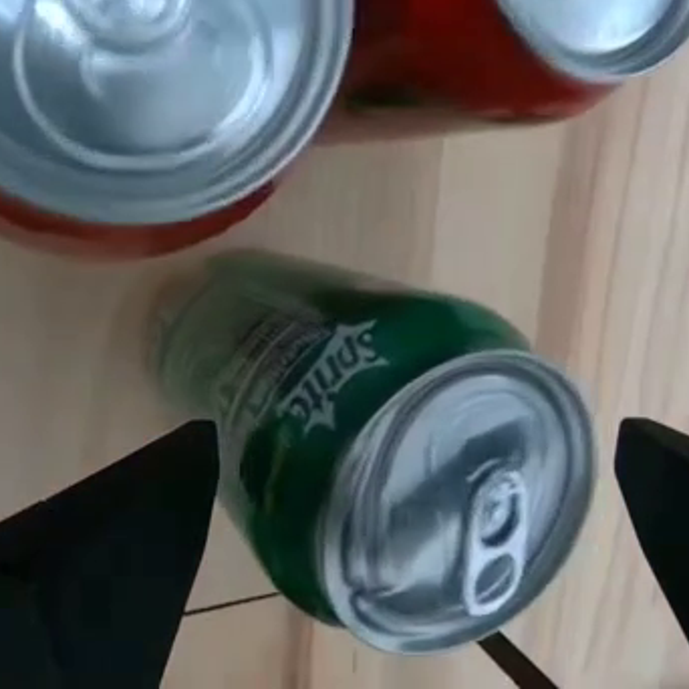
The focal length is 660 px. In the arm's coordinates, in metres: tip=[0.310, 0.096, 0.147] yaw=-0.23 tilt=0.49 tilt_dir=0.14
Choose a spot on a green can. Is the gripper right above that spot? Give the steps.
Green can: pixel (389, 476)
Spot straight below the gripper: (427, 440)
Error right in the image ≈ -0.012 m
Error up in the image ≈ -0.001 m
Image right, in the arm's axes = (cos(yaw), sin(yaw)) = (cos(-0.23), sin(-0.23)) = (0.974, -0.228)
Image up, in the arm's axes = (-sin(yaw), cos(yaw)) = (0.228, 0.974)
Move = error right × image right + error up × image up = -0.012 × (0.974, -0.228) + (-0.001) × (0.228, 0.974) = (-0.012, 0.002) m
Goal = tip + move = (0.310, 0.096) + (-0.012, 0.002) = (0.298, 0.098) m
Distance to move = √((-0.012)² + 0.002²) = 0.012 m
Lined up (within 0.02 m)? 0.012 < 0.02, so yes
